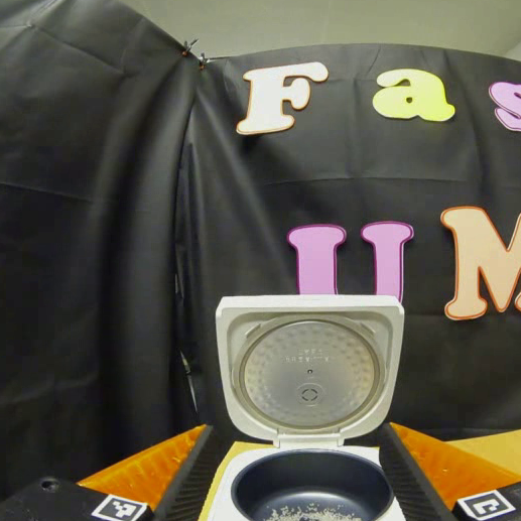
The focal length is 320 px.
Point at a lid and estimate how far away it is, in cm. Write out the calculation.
Pixel: (307, 347)
Edge pixels: (221, 370), (396, 370)
Apparent size = 396 - 221 = 175 px
Physical size ~ 22.5 cm
Distance from the camera = focal length * physical size / apparent size = 320 * 22.5 / 175 = 41.1 cm
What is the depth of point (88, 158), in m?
0.483
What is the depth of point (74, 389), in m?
0.458
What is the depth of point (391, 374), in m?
0.386
